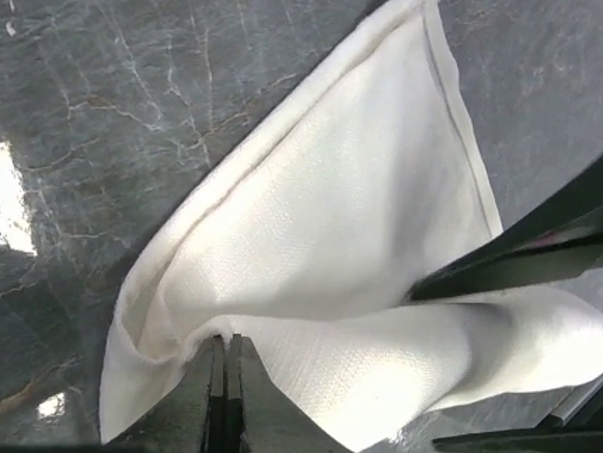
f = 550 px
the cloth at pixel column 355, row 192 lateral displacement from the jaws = 45 mm right.
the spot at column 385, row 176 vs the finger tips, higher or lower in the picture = Higher.
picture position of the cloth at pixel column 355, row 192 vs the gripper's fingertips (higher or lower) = Higher.
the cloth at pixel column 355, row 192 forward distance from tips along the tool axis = 68 mm.
